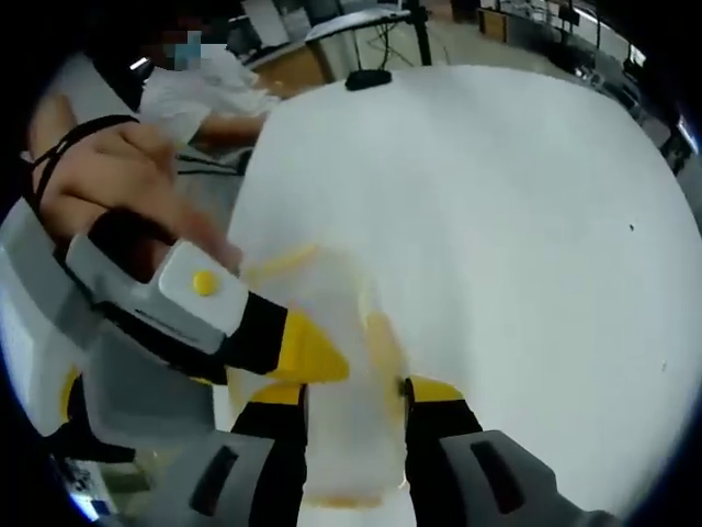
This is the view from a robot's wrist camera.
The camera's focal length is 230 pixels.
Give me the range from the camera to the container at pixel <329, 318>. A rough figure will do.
21 centimeters
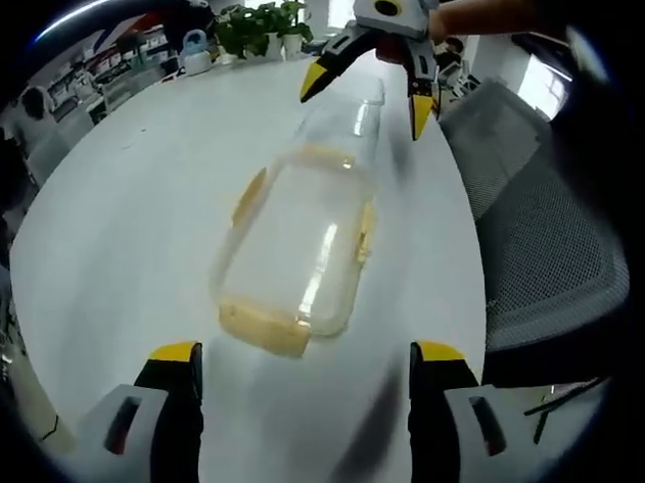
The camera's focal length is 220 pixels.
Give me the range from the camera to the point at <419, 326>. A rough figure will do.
15 centimeters
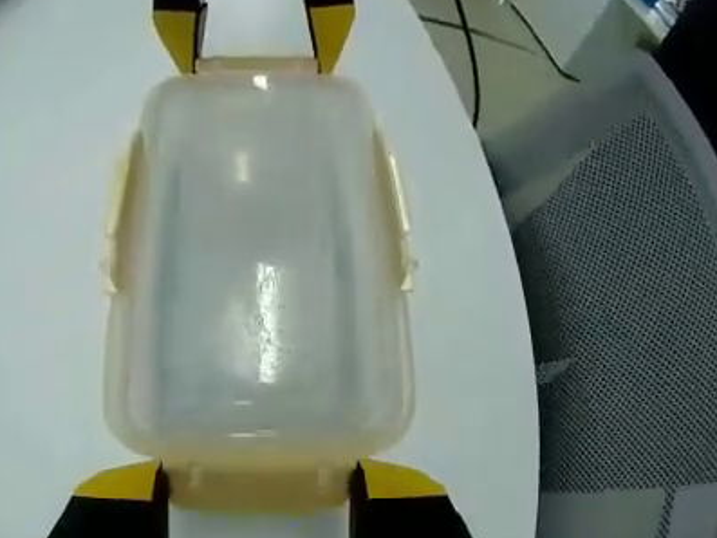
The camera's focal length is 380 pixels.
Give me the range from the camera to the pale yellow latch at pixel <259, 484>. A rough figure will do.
10 centimeters
